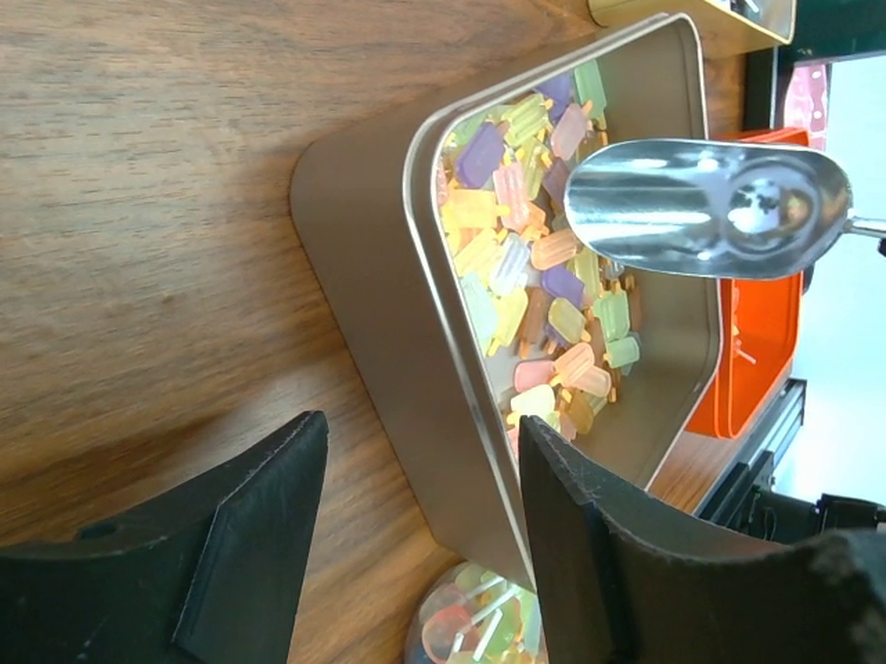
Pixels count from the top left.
### How long is a straight line from the fingertips to the silver scoop near (706, 208)? Roughly is fine. Don't use digits.
sixteen centimetres

### What is the lateral distance, with direction, from the gripper tips to the orange tray near (762, 310)? Roughly is fine. Don't use digits.
twenty-eight centimetres right

### Am I, at my fingertips, closer than 8 centimetres to the metal tin near (364, 215)? True or false?
true

### If the gripper moves 12 centimetres in the direction it points, is it still short of the orange tray near (762, 310), or not? True or false?
true

